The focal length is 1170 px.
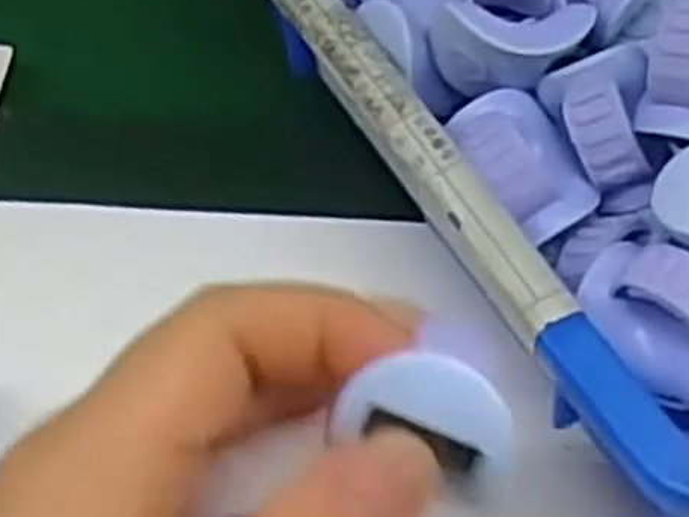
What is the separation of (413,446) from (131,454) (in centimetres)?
4.6

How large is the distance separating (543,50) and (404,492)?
146mm

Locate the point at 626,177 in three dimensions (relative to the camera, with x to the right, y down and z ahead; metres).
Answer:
(0.071, -0.021, 0.295)

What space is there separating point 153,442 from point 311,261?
1.019ft

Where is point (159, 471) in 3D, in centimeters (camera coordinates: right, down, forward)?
(-3.0, 3.4, 19.2)

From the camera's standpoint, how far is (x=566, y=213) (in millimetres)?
299

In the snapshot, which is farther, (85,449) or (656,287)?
(656,287)

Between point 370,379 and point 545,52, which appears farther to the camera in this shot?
point 545,52

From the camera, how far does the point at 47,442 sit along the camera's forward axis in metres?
0.194

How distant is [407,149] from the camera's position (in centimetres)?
29.2

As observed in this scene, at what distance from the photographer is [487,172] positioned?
288 mm

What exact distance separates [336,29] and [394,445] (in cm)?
15.4

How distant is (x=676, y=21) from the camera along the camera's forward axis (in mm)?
273

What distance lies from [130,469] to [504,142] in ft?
0.464

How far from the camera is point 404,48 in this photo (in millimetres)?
311

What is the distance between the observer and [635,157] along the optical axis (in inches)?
11.46

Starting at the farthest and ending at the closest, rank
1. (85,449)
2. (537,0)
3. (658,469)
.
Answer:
(537,0) → (658,469) → (85,449)

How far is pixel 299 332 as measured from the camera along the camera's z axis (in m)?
0.201

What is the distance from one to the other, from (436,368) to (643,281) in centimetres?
9.0

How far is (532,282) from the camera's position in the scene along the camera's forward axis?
26.6 centimetres

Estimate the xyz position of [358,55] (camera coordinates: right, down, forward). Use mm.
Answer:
(4, -54, 309)

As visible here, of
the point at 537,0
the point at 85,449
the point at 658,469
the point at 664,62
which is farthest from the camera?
the point at 537,0

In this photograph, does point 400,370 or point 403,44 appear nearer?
point 400,370
